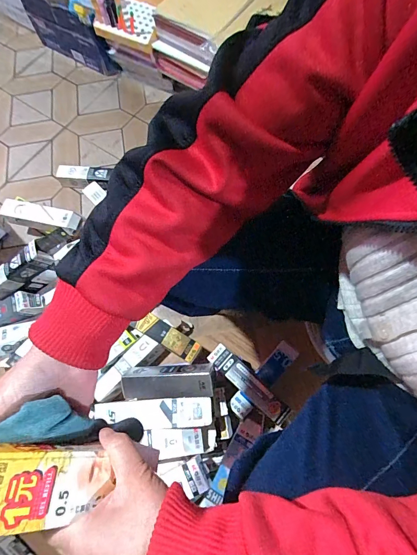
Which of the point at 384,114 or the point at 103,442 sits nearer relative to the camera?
the point at 384,114

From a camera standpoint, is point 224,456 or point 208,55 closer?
point 224,456

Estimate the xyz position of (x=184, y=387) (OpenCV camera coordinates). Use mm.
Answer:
(-45, 204, 590)

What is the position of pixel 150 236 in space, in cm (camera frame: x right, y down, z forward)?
(-4.9, -3.5, 26.9)

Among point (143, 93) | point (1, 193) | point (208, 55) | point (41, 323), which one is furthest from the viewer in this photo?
point (143, 93)

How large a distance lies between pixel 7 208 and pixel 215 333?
1.857 feet

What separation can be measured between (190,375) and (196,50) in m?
0.741

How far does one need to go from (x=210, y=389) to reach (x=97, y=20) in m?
0.957

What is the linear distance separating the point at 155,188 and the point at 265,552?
269mm

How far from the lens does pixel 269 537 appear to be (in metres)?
0.217

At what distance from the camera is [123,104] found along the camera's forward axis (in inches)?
38.29

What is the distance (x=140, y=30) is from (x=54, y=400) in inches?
35.93

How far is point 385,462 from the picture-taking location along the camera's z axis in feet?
1.028

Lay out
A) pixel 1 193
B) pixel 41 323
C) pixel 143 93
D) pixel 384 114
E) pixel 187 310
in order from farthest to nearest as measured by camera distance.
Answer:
pixel 143 93
pixel 1 193
pixel 187 310
pixel 41 323
pixel 384 114

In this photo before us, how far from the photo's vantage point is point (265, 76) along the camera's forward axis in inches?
8.09

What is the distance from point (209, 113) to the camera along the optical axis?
0.740ft

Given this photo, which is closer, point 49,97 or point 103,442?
point 103,442

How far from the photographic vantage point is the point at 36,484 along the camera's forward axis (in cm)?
22.8

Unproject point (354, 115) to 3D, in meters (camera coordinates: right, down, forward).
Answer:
(0.091, -0.101, 0.199)

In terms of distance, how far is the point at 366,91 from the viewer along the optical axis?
0.613ft

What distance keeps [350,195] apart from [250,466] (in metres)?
0.312

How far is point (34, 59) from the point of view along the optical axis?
1.074m

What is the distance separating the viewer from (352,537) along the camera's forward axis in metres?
0.221
